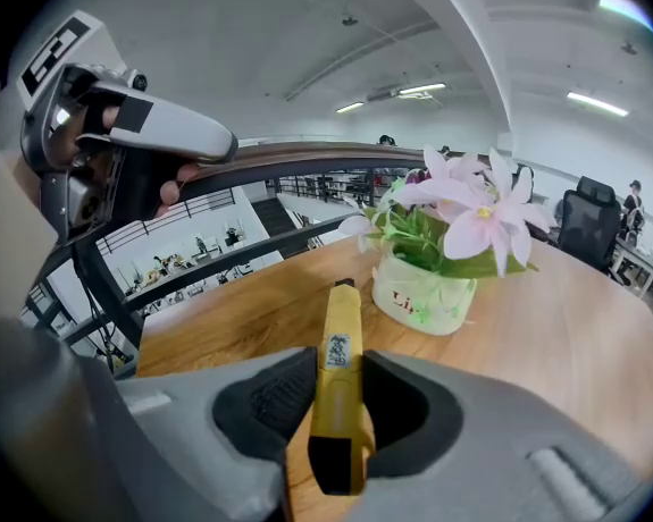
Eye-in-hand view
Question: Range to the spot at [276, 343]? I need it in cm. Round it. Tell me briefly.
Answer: Roughly 19 cm from the viewpoint.

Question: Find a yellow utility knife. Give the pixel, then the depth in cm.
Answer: [340, 376], 10 cm

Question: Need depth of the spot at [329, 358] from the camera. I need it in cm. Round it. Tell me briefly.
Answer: The depth is 11 cm.

